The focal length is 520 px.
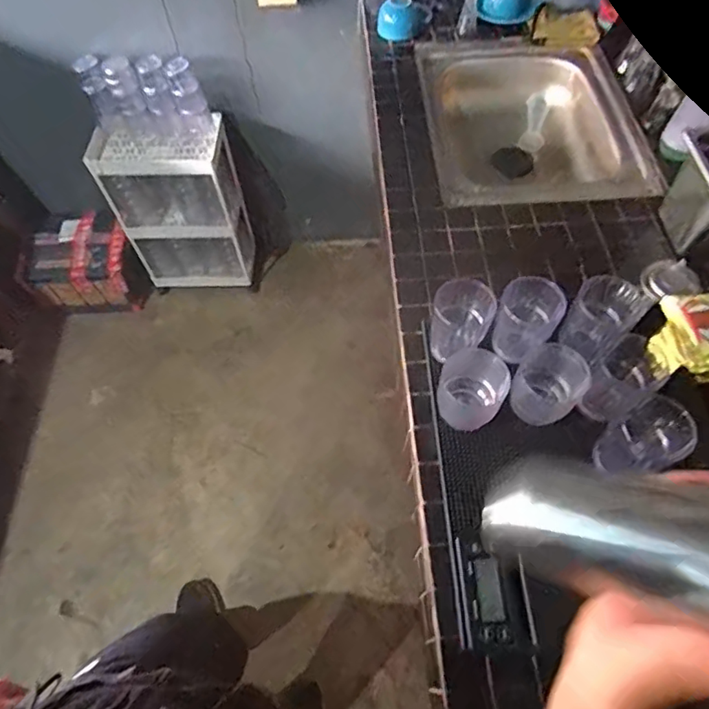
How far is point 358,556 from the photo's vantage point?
1464 millimetres

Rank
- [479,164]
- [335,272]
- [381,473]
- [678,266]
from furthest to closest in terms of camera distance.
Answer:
[335,272] > [381,473] > [479,164] > [678,266]

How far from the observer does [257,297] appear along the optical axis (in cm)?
195.4

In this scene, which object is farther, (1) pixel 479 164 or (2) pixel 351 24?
(2) pixel 351 24

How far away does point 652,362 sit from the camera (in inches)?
25.69

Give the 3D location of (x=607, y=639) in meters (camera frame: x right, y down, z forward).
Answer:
(0.155, 0.175, 0.317)

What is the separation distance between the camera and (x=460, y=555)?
0.617 m

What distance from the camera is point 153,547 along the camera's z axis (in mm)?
1500

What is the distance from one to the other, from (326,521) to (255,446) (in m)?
0.336

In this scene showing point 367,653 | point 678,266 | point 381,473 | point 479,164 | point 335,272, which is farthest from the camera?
point 335,272

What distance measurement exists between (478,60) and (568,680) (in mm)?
1262

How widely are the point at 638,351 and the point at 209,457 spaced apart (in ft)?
4.324

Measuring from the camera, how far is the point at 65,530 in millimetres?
1526

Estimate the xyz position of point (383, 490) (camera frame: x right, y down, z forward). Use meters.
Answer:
(0.087, 0.401, 1.523)

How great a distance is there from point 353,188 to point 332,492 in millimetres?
1127

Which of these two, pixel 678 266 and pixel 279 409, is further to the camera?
pixel 279 409

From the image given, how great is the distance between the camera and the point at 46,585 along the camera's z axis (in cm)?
143.5

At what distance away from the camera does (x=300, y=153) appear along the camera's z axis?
1789 millimetres

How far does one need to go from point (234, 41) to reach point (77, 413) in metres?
1.233

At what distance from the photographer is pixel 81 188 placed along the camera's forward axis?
6.265 feet

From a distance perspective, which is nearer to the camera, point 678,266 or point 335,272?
point 678,266

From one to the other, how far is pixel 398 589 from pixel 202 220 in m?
1.268

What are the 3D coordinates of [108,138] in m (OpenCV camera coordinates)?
(-0.718, -0.632, 1.510)
